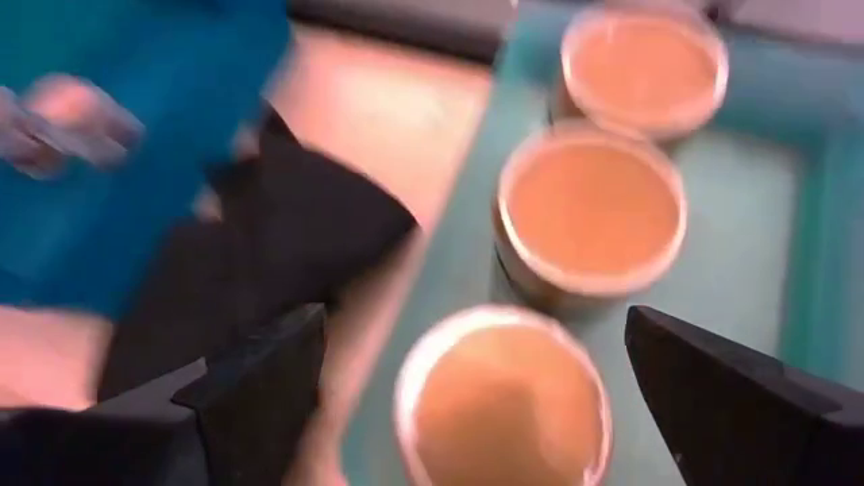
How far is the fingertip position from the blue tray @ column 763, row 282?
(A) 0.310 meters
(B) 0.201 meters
(B)
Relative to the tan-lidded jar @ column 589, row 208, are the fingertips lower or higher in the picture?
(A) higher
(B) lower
(B)
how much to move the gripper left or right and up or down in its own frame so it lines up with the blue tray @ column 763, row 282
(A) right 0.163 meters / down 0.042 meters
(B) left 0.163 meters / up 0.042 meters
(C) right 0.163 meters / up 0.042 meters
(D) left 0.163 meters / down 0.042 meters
(A)
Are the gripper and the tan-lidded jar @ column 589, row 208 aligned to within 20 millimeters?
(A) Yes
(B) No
(B)
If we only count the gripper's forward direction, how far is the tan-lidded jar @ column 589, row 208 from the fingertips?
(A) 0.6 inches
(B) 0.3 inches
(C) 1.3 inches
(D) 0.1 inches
(C)
